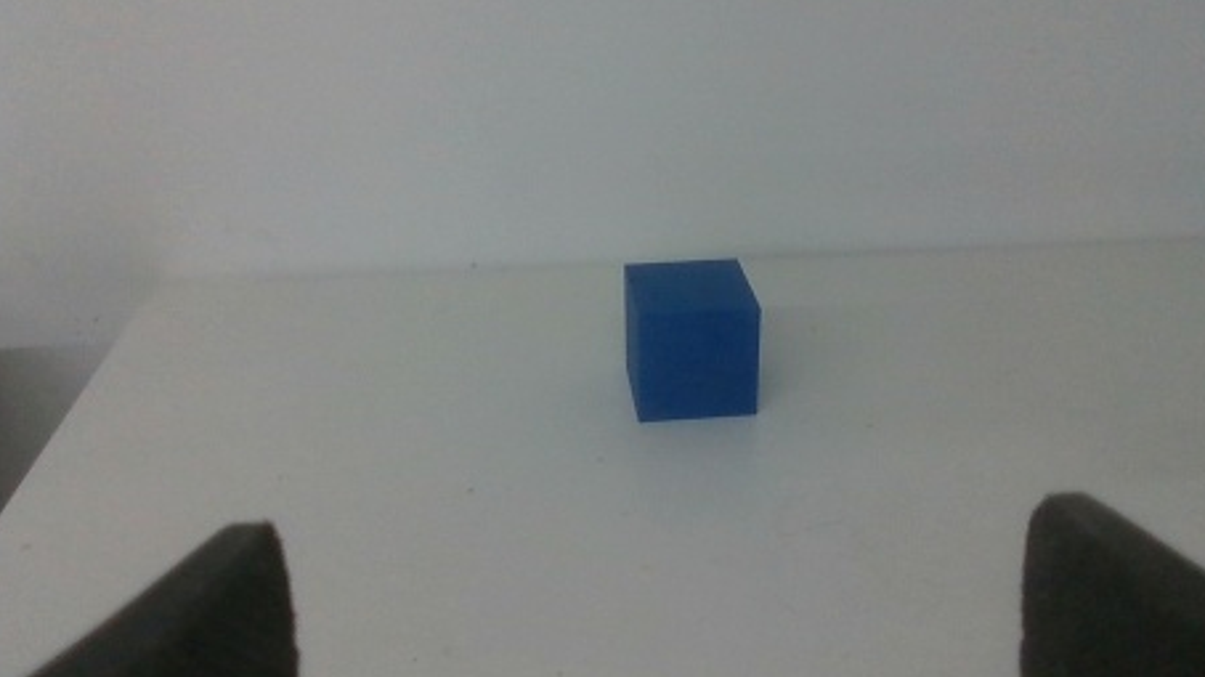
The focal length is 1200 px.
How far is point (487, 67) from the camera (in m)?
0.614
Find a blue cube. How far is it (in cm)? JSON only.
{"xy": [691, 306], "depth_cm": 48.7}
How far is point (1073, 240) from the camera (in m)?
0.671
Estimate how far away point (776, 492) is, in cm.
45.8
